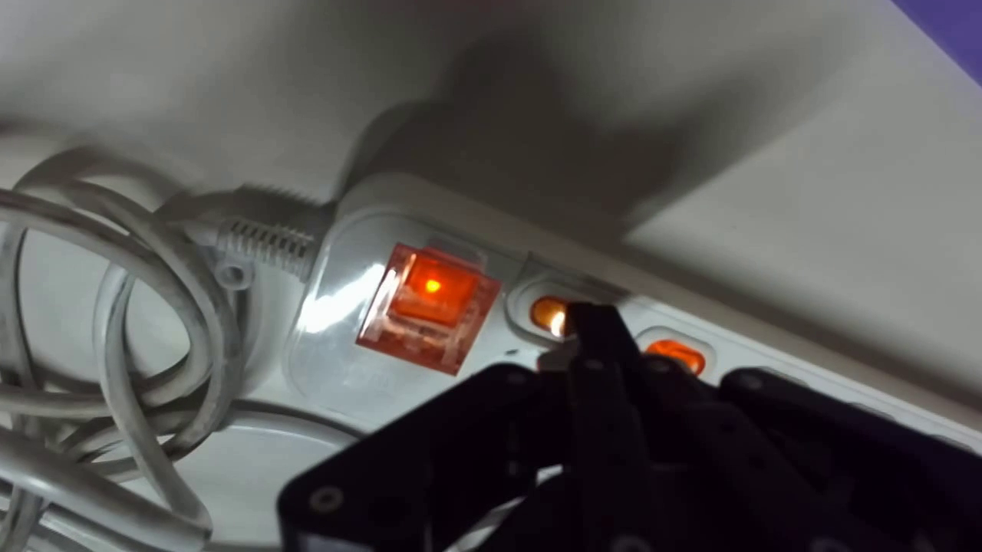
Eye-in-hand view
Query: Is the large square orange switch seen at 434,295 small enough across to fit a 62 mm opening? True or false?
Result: true
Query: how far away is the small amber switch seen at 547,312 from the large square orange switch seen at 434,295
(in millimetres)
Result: 35
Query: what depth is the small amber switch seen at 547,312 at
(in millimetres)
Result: 171
